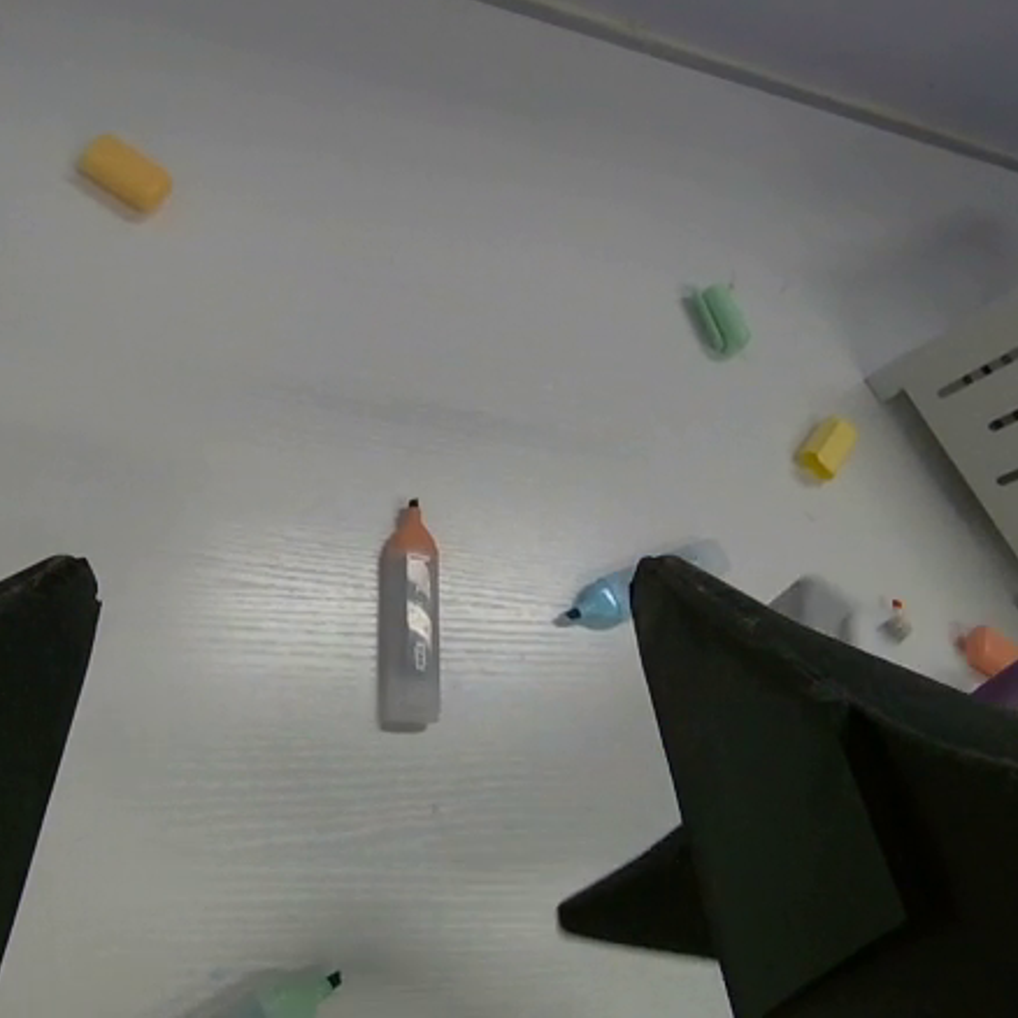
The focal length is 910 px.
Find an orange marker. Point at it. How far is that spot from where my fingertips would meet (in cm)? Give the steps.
Where the fingertips would meet: pixel (361, 572), depth ≈ 14.9 cm
Orange marker: pixel (407, 558), depth ≈ 40.9 cm
Forward = object depth - fingertip depth = 40.9 - 14.9 = 26.0 cm
Right of the fingertips ≈ 1.1 cm
Down from the fingertips ≈ 2.2 cm
Straight-line distance = √(forward² + right² + down²) = √(26.0² + 1.1² + 2.2²) = 26.1 cm
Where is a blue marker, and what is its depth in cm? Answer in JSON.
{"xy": [600, 610], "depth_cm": 43.5}
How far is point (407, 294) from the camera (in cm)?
47.9
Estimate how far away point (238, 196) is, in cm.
46.5
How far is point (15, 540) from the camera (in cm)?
36.2
